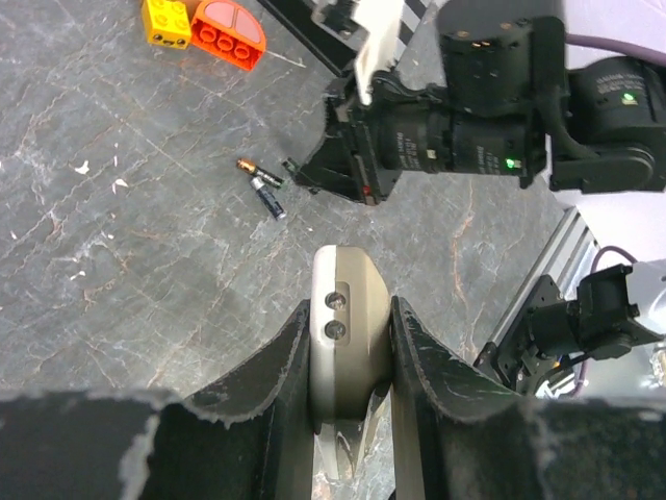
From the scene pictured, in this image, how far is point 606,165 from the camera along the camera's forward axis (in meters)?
0.257

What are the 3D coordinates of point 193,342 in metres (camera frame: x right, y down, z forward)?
(-0.100, 0.066, 0.328)

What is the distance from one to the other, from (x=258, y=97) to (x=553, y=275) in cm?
48.6

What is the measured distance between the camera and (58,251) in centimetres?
29.8

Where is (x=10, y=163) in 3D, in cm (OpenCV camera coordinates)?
(-20.6, -5.6, 29.9)

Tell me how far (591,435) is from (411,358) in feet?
0.203

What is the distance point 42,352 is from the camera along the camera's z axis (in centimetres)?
27.6

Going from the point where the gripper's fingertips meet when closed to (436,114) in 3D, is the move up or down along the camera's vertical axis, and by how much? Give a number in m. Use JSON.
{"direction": "up", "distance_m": 0.112}

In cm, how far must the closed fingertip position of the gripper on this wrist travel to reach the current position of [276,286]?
23.7

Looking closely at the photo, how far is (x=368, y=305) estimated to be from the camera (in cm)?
11.4

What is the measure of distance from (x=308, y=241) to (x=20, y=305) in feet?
0.712

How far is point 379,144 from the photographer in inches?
12.76

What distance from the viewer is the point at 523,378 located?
0.511m

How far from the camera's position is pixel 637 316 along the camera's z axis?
423 mm

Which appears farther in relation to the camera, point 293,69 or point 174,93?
point 293,69

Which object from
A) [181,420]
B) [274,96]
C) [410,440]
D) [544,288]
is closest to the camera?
[181,420]

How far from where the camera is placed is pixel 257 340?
356 mm

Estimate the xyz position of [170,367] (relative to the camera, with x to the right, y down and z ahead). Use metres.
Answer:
(-0.111, 0.080, 0.313)

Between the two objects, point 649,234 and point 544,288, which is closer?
point 544,288

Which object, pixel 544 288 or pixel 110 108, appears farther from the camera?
pixel 544 288

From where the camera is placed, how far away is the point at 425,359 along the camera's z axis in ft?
0.298

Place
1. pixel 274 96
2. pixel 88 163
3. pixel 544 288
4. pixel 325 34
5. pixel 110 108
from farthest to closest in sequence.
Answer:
1. pixel 544 288
2. pixel 325 34
3. pixel 274 96
4. pixel 110 108
5. pixel 88 163

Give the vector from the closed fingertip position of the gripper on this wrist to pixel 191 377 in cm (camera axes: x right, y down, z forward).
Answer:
(-10.5, 7.0, 17.0)

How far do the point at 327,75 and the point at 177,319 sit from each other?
1.028 feet

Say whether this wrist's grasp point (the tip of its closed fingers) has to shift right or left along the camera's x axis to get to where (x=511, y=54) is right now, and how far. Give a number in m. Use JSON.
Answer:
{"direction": "right", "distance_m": 0.088}

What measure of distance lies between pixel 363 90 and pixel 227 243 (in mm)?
160

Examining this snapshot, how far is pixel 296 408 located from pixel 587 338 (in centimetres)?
48.6
